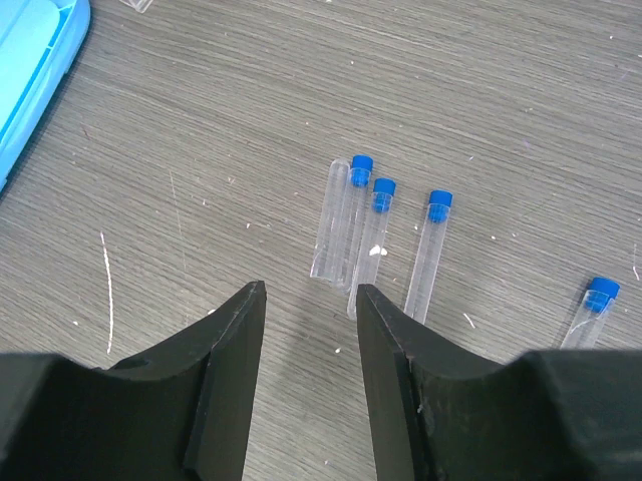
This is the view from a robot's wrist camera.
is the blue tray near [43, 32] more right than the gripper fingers No
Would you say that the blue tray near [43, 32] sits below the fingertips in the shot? No
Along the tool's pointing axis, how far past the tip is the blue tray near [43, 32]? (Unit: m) 0.228m
